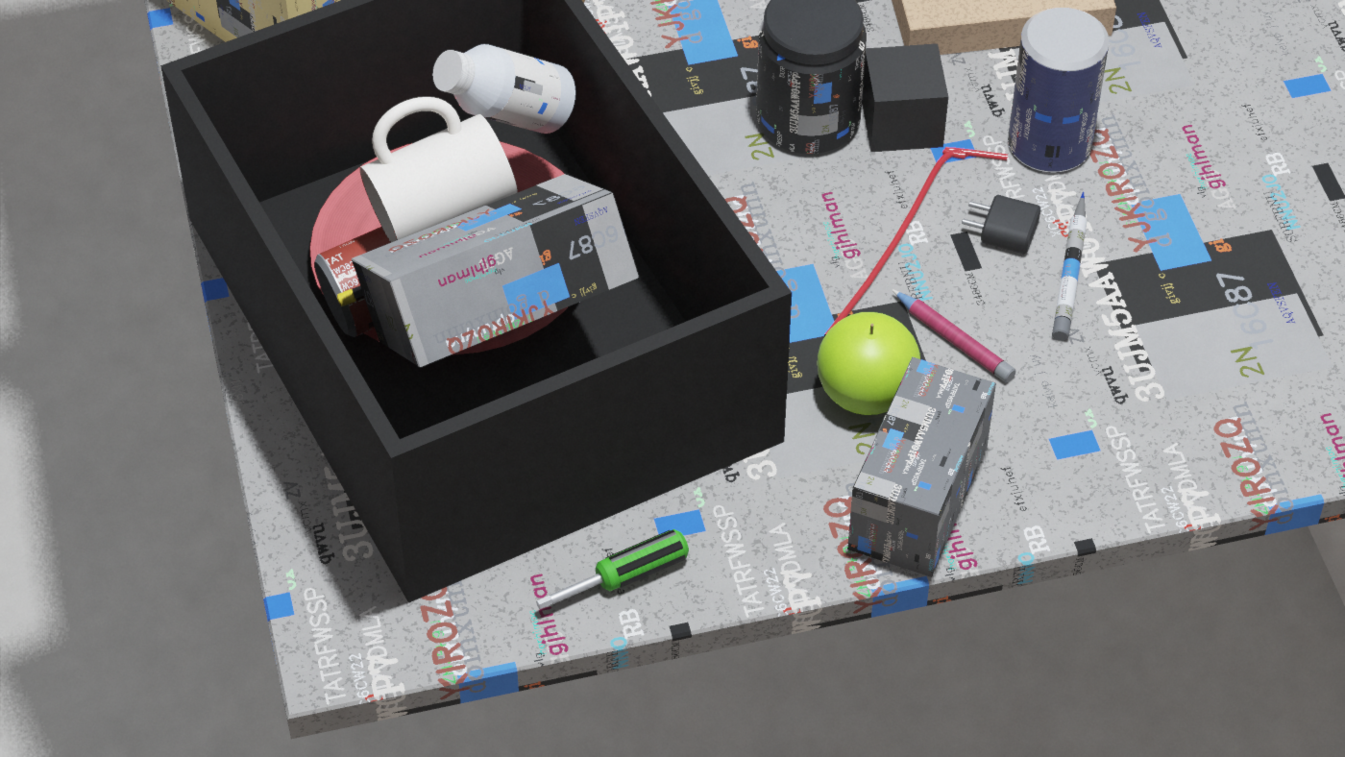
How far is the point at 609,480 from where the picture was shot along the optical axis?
2112 millimetres

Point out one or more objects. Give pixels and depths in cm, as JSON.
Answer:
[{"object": "screwdriver", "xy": [629, 565], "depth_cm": 209.3}, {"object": "marker", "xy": [958, 337], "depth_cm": 223.2}]

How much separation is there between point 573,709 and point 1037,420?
881mm

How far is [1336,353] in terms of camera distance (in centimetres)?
223.9

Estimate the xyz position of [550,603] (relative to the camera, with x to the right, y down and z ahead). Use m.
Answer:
(-0.084, 0.156, 2.085)

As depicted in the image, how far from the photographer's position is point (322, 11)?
2218mm

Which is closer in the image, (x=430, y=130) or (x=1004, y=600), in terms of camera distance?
(x=430, y=130)

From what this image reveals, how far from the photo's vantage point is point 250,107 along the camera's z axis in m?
2.243

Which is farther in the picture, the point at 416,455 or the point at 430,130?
the point at 430,130

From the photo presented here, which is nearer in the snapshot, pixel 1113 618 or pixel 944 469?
pixel 944 469

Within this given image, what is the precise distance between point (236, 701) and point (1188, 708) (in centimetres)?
93.2

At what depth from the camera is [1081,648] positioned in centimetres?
299.1

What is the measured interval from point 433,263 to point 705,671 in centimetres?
101.6

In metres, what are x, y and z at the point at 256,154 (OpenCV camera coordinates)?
(-0.315, -0.170, 2.284)

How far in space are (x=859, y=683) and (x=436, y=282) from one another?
1044mm

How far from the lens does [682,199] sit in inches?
84.75

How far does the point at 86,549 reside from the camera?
306.3 cm

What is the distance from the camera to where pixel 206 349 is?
126.90 inches
